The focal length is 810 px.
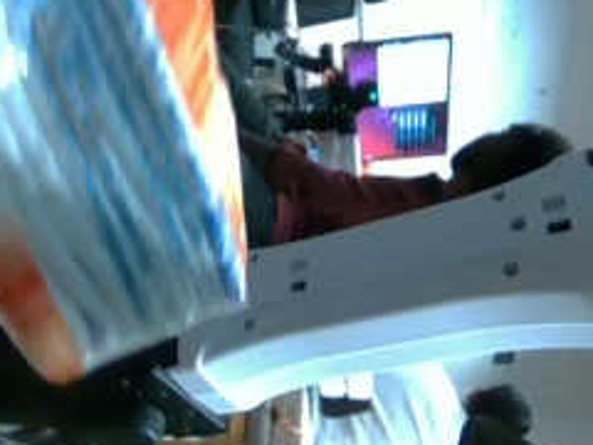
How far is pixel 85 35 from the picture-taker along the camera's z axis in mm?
76

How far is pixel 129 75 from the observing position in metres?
0.079

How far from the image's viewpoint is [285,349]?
339 mm

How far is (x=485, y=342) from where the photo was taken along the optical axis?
12.65 inches

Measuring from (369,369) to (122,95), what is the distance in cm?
28.2

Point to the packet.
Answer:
(45, 77)

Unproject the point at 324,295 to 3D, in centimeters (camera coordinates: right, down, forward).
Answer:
(1.0, 2.9, 32.7)

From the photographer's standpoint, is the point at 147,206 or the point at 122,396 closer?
the point at 147,206

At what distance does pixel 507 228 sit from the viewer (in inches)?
11.87

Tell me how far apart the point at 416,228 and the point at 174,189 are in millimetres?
242

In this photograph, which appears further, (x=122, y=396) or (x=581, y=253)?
(x=122, y=396)

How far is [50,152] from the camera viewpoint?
0.076 metres

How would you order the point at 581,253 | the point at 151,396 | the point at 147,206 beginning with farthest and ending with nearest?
the point at 151,396
the point at 581,253
the point at 147,206

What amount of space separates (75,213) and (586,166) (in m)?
0.251

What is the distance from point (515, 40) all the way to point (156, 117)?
248.3cm

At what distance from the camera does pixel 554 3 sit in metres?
2.358

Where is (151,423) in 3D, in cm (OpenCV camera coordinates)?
(-6.9, 9.5, 37.8)

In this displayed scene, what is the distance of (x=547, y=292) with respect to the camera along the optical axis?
29.3 cm
